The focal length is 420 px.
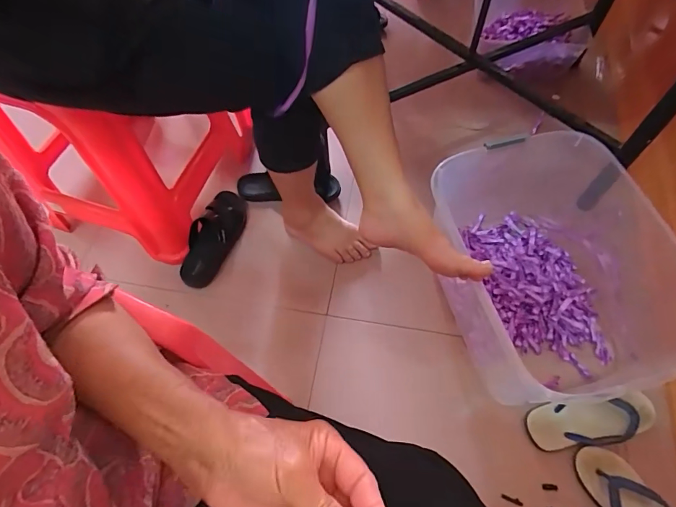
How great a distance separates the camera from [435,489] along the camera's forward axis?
16.50 inches

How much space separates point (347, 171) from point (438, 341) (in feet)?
1.584

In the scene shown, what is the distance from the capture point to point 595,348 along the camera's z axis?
0.842m

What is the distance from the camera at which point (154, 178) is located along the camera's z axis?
812 millimetres

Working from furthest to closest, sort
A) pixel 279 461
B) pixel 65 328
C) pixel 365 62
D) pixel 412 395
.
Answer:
pixel 412 395 > pixel 365 62 > pixel 65 328 > pixel 279 461

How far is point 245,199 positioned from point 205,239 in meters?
0.145

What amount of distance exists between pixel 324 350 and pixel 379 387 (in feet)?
0.465

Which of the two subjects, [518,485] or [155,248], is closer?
[518,485]

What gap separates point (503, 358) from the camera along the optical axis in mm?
774

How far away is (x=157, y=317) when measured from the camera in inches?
16.28

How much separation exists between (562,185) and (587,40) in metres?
0.407

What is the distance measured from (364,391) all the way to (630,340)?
1.787 ft

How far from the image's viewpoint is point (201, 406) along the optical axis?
297 mm

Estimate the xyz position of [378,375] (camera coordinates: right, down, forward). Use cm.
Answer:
(8.7, 26.5, 90.3)

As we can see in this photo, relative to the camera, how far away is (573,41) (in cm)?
108.4

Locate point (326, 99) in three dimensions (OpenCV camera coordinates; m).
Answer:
(-0.017, -0.217, 0.588)

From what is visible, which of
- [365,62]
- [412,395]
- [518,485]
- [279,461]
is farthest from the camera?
[412,395]

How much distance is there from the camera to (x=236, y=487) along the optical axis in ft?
0.880

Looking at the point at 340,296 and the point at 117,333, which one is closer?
the point at 117,333

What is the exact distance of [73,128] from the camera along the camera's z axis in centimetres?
69.5

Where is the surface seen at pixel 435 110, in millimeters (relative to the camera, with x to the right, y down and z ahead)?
(251, -366, 1072)

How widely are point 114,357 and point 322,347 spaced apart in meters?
0.627

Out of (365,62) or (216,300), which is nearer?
(365,62)
